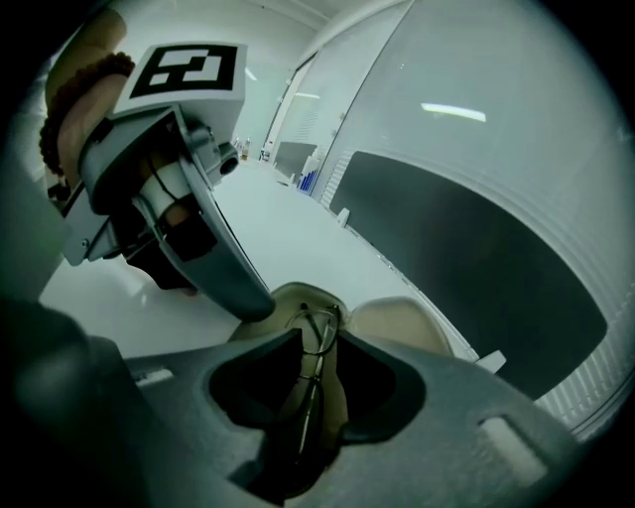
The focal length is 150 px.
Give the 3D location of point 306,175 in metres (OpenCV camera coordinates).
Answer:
(-0.063, -0.387, 0.657)

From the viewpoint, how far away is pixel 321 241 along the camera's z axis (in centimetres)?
34.4

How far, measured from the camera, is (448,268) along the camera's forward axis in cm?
24.0

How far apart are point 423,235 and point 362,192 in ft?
0.745

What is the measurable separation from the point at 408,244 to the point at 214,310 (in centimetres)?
37.2

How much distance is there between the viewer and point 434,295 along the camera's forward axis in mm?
260

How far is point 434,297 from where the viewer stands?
25.9 centimetres

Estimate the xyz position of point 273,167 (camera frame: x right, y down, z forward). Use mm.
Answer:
(-393, -766, 1141)

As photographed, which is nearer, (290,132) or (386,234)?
(386,234)

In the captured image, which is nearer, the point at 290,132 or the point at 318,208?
the point at 318,208

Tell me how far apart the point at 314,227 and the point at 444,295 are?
340 millimetres

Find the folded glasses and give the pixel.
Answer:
[319,327]

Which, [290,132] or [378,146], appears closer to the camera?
[378,146]

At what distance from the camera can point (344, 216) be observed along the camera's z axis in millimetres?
473

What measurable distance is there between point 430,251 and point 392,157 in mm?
302

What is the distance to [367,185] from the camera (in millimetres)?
414

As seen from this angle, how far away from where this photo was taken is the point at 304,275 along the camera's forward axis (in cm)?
22.6

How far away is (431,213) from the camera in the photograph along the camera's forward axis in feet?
0.890
